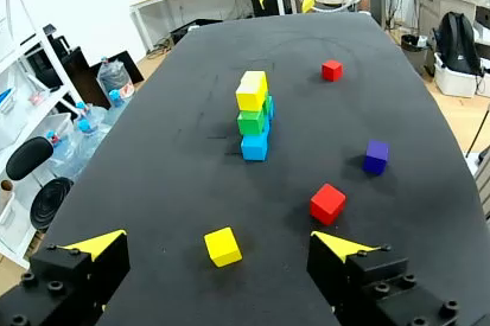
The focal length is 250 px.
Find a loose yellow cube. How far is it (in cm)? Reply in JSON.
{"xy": [223, 247], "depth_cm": 24.9}
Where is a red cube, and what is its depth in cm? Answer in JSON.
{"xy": [326, 203], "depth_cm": 25.0}
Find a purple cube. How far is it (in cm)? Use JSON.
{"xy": [377, 157], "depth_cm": 26.9}
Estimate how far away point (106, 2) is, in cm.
226.5
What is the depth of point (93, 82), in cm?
183.5
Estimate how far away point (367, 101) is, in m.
0.386
